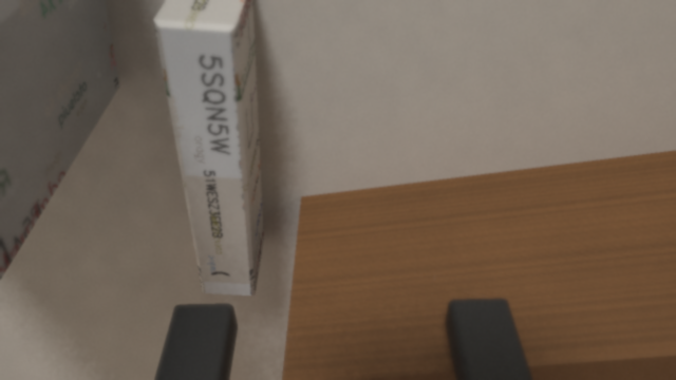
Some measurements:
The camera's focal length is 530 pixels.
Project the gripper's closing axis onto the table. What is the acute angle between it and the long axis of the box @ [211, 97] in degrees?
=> ~86°.
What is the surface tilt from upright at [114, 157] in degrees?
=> ~90°.
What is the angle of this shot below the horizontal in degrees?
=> ~48°.
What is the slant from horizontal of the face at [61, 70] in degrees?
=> ~90°.
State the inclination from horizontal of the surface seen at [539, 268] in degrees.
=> ~90°.
